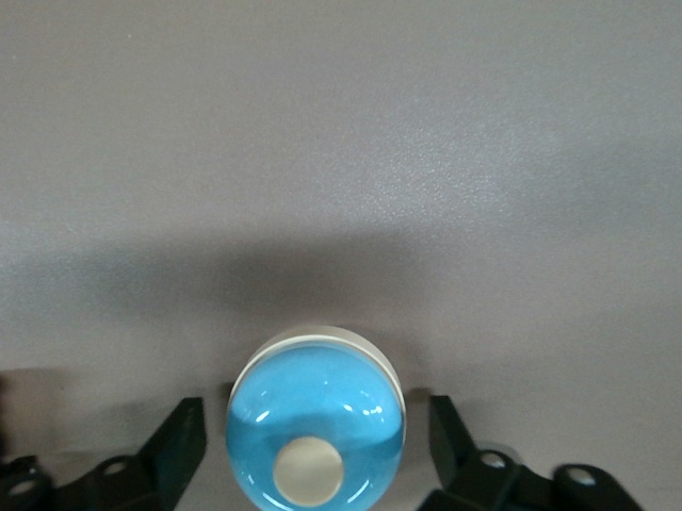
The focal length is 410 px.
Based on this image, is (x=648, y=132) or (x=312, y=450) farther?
(x=648, y=132)

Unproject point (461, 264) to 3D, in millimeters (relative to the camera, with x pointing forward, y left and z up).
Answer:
(150, -43, -3)

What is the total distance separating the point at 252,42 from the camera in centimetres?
14.4

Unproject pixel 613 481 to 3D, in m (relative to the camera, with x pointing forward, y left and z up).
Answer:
(0.096, -0.064, -0.053)

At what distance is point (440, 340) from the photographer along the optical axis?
15.3 centimetres

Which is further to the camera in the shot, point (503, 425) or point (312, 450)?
point (503, 425)

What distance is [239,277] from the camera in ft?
0.497

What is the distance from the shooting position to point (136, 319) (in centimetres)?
15.3

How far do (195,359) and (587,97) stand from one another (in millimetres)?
171

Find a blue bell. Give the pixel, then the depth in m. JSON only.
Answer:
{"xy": [315, 426], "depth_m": 0.120}

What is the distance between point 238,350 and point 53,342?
0.070 meters

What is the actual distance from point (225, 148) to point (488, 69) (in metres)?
0.098

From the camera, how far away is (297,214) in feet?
0.490

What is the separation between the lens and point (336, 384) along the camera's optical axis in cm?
12.6

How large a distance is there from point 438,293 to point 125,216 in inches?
4.65

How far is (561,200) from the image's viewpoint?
148mm

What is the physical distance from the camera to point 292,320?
0.153 meters
